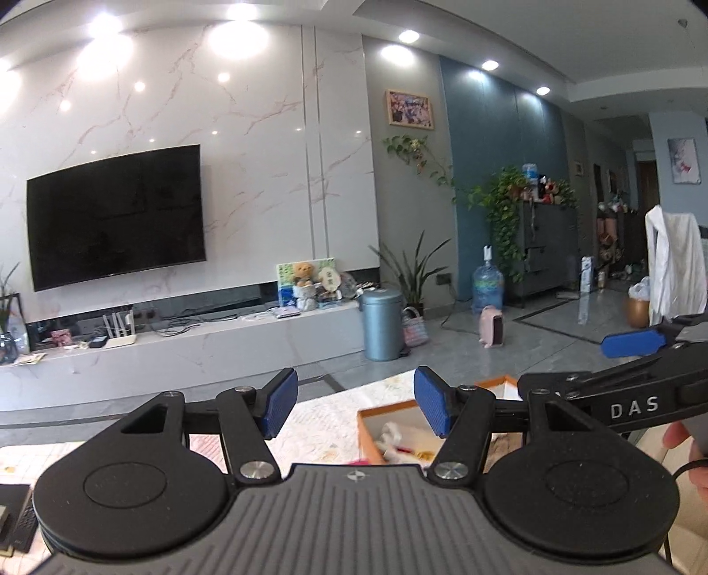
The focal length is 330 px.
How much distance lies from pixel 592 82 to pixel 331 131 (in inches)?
128.68

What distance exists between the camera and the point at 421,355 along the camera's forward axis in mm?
1898

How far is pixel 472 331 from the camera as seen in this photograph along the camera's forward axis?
2.201 m

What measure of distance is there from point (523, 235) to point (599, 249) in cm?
242.9

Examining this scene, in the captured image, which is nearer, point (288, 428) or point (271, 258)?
point (288, 428)

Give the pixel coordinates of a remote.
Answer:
(20, 524)

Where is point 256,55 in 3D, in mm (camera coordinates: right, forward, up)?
(-623, 1625, 1525)

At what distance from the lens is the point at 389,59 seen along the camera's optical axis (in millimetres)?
2035

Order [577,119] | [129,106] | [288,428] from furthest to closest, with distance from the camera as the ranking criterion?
[577,119]
[129,106]
[288,428]

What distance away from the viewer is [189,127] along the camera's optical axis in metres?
1.557

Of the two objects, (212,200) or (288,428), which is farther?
(212,200)

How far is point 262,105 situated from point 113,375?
5.803 feet

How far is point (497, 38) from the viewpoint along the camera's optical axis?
85.88 inches

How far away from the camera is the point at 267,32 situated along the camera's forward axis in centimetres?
161.0

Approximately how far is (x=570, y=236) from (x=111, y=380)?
13.033 ft

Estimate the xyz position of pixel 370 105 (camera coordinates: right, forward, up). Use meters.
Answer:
(0.105, 2.048, 1.339)

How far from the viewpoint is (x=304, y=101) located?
1830 millimetres

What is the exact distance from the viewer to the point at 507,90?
2.567 meters
